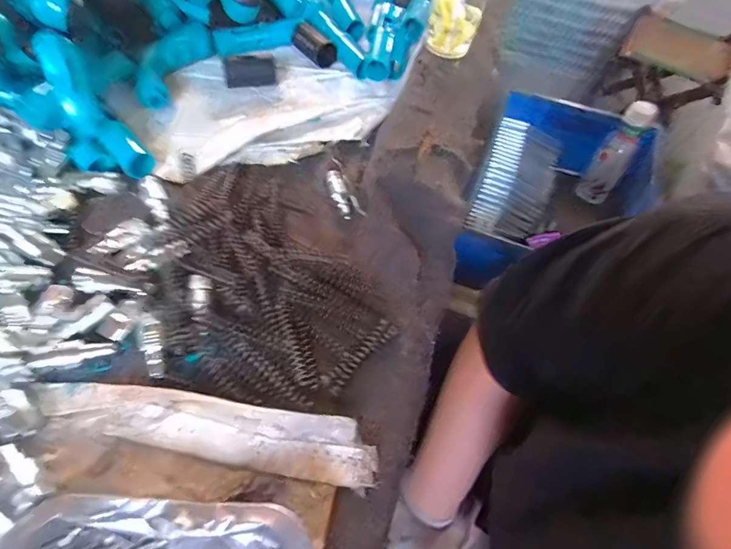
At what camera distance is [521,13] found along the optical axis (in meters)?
1.730

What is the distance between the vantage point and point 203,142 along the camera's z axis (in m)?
0.452

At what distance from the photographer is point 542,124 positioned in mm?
909

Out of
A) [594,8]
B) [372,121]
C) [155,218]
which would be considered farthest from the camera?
[594,8]

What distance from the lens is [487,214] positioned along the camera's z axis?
0.857 m

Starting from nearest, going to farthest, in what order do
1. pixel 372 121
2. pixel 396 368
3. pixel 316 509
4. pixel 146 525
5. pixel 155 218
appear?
pixel 146 525 → pixel 316 509 → pixel 396 368 → pixel 155 218 → pixel 372 121

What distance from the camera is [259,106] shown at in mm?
510

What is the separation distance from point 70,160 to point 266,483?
36.3cm

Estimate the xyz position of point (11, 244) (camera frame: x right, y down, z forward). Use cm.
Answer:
(-29.7, -2.5, 36.1)

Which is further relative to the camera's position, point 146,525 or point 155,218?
point 155,218

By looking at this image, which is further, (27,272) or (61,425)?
(27,272)

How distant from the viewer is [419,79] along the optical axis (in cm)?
51.0

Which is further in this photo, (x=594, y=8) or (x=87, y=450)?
(x=594, y=8)

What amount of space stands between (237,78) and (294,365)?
368 millimetres

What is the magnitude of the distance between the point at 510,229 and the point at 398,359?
1.922ft

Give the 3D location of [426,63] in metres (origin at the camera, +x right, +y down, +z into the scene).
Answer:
(0.073, -0.253, 0.517)

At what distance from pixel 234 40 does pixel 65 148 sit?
0.257m

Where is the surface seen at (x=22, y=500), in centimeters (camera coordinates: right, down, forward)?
(-21.9, 14.4, 27.5)

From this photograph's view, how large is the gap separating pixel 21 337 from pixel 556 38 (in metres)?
2.108

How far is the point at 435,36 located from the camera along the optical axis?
0.537 meters

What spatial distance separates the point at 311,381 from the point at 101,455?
15.7cm

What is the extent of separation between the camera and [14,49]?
413 mm

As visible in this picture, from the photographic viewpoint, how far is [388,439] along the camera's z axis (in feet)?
1.062
